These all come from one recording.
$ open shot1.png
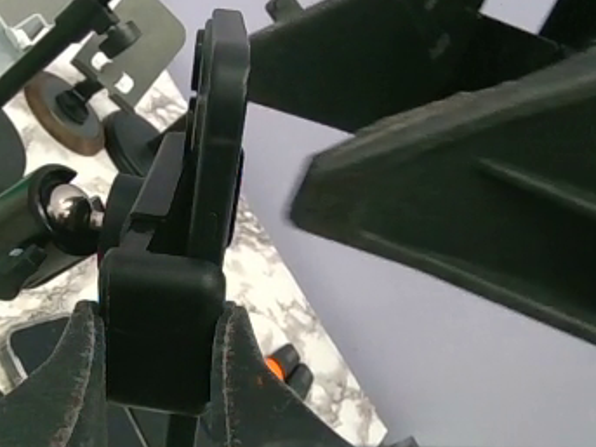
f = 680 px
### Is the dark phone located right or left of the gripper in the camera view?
left

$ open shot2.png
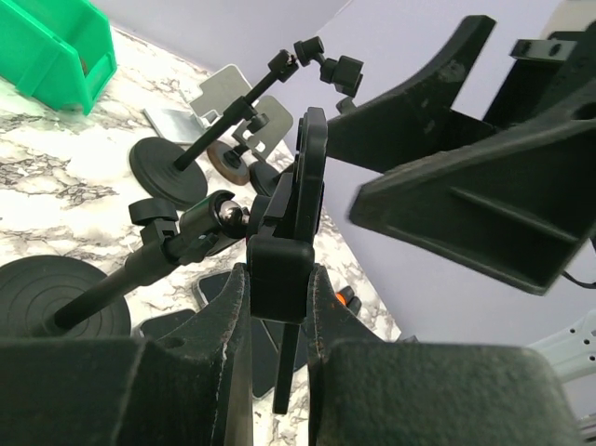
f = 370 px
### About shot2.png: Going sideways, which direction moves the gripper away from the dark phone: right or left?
right

